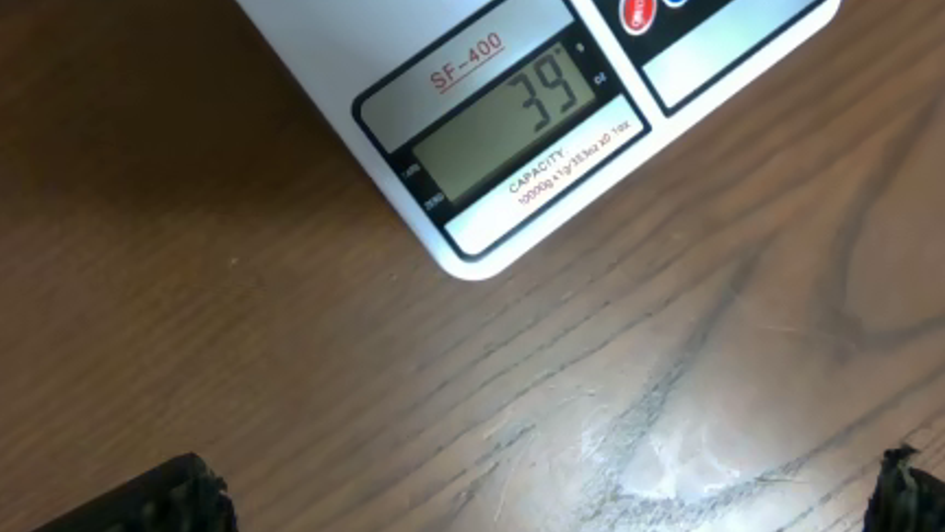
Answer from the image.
- What's the sideways correction so the jaws line up with the scale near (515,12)?
- Laterally, the scale lies away from the gripper tips by 1.0 cm to the left.
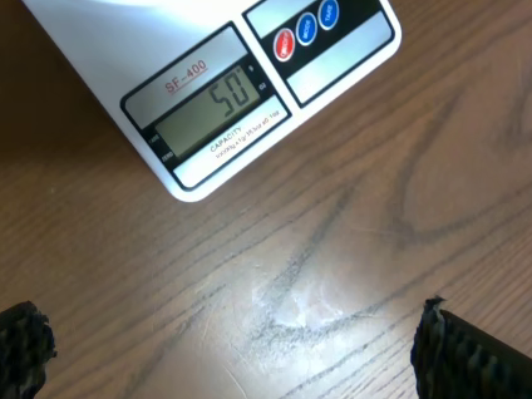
- What's the sideways correction so the jaws line up with the scale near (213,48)?
- Laterally, the scale lies away from the gripper tips by 1.0 cm to the left.
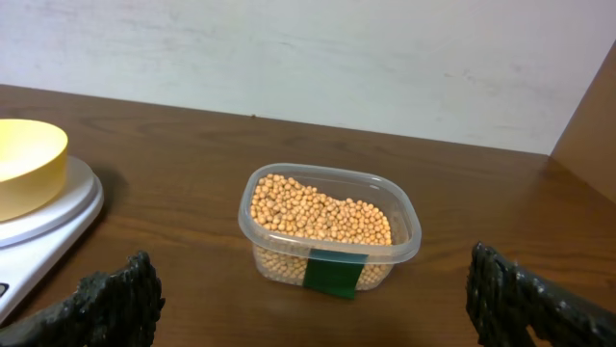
- What's the sideways correction so the jaws line up with the container near (283,251)?
- Laterally, the container near (283,251) lies away from the gripper tips by 1.7 cm to the left.
